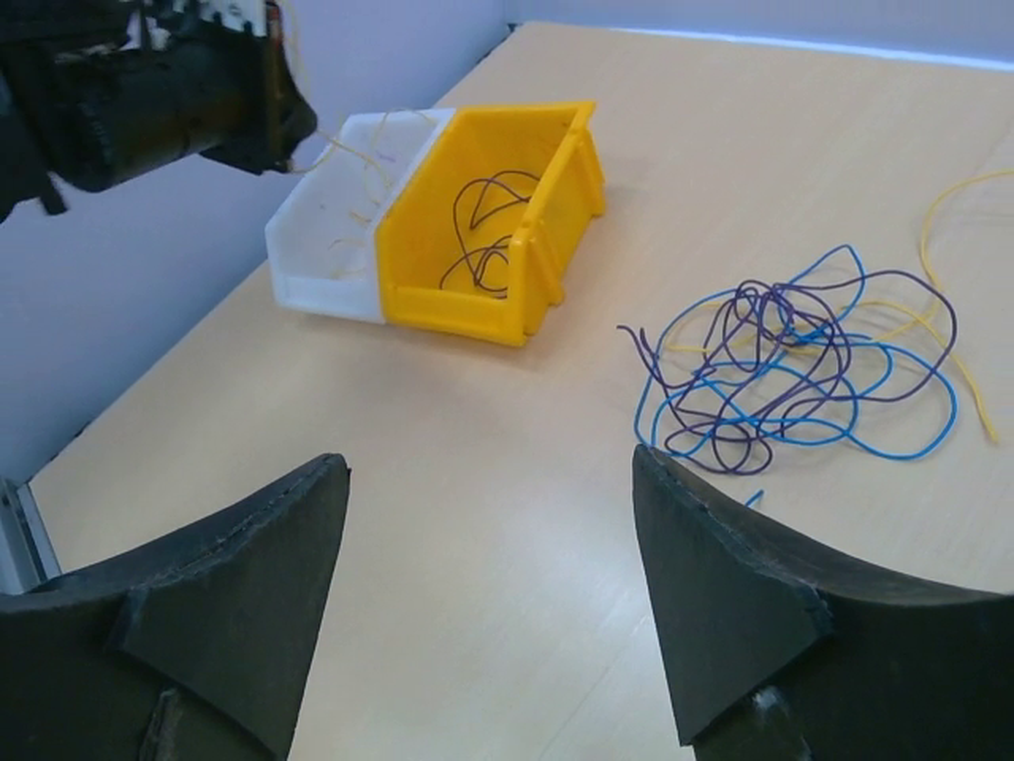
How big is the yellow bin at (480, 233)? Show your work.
Real size ≈ 15.4 cm
Opposite edges: (376, 231), (588, 221)
Size in the image = sqrt((588 - 376)^2 + (231 - 221)^2) = 212 px
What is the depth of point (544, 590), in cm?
33.5
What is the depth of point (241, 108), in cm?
35.9
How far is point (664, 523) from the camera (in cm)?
12.0
